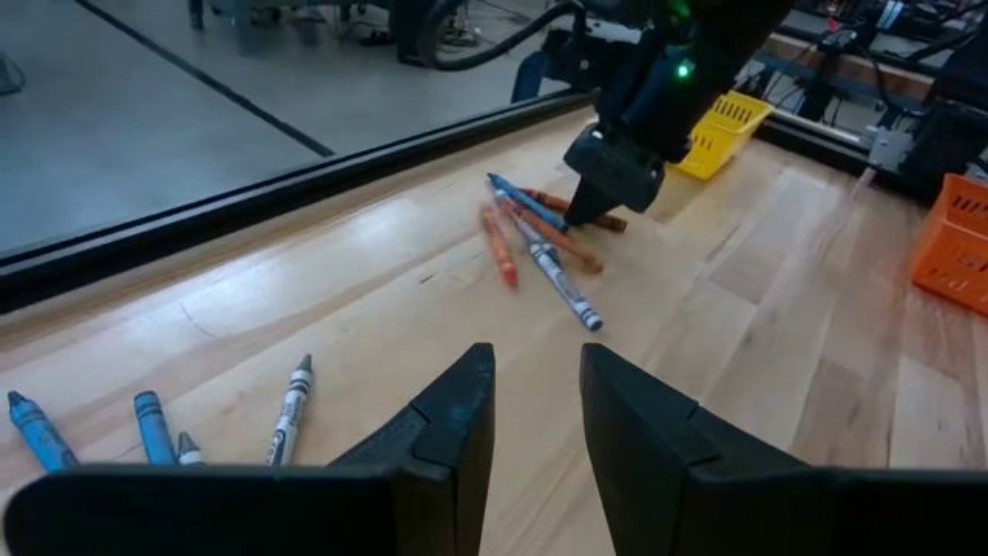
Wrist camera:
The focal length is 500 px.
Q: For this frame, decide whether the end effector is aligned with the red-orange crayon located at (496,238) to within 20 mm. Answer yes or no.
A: no
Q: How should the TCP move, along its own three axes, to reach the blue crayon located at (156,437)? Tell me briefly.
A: Go 141 mm left, 66 mm down and 61 mm forward.
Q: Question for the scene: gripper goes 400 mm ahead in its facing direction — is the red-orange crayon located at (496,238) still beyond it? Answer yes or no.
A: no
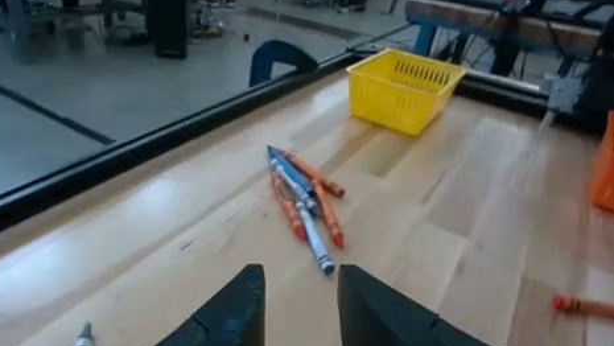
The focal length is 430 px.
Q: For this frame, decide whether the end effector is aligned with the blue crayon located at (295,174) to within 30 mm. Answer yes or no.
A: no
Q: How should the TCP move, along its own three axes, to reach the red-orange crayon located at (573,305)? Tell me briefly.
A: Go 199 mm right, 104 mm down and 155 mm forward.
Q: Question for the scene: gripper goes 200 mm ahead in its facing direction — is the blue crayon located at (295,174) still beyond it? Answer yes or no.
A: yes
